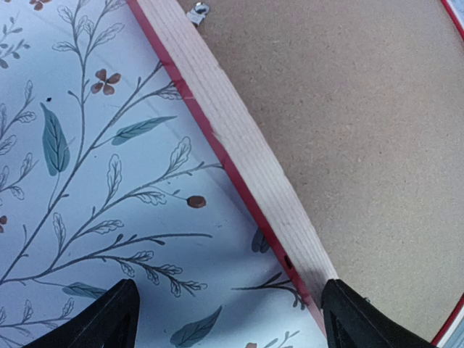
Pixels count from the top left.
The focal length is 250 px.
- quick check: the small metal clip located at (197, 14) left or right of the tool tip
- I'm going with left.
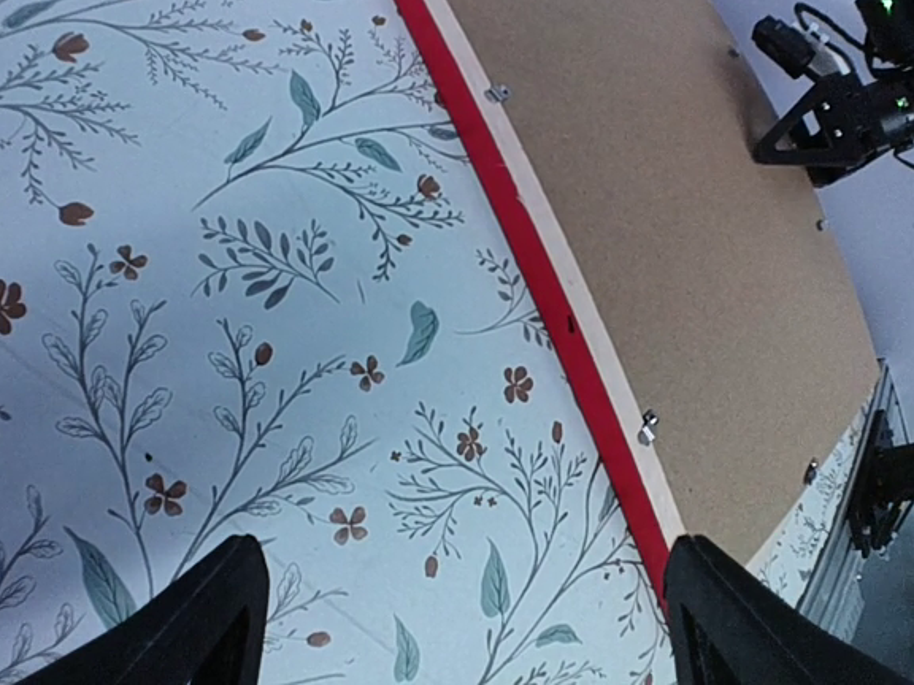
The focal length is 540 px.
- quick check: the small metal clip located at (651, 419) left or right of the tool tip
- I'm going with right.
